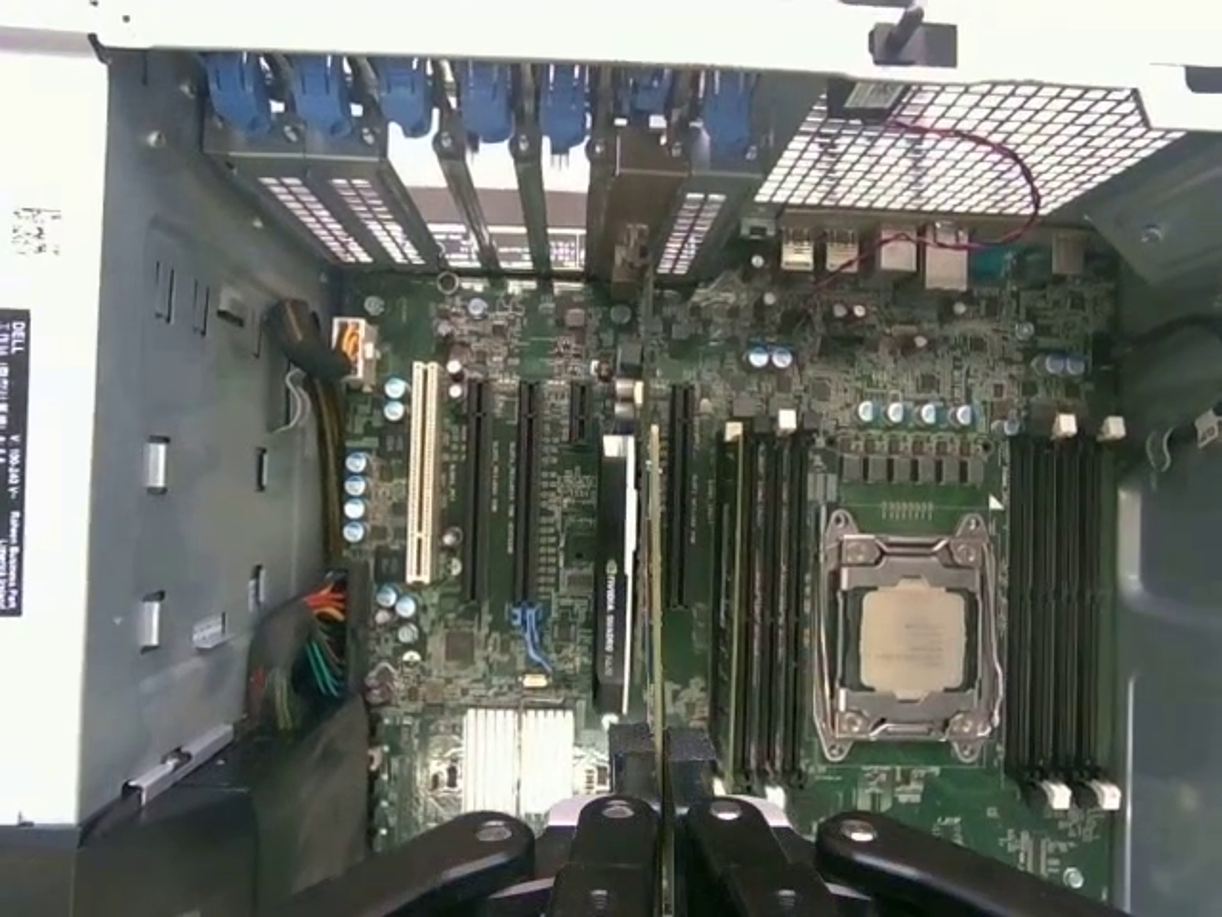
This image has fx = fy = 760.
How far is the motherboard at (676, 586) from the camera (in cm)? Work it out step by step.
Physical size ≈ 29.9 cm
Edges: (374, 597), (1105, 571)
Size in the image = √((1105 - 374)² + (597 - 571)²) = 731 px
Depth = focal length · physical size / size in the image = 760 · 29.9 / 731 = 31.1 cm
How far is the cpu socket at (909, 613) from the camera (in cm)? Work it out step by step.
Physical size ≈ 8.3 cm
Edges: (906, 740), (911, 535)
Size in the image = √((911 - 906)² + (740 - 535)²) = 205 px
Depth = focal length · physical size / size in the image = 760 · 8.3 / 205 = 30.8 cm
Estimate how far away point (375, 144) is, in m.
0.199
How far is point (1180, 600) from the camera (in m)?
0.287
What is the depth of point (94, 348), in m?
0.160
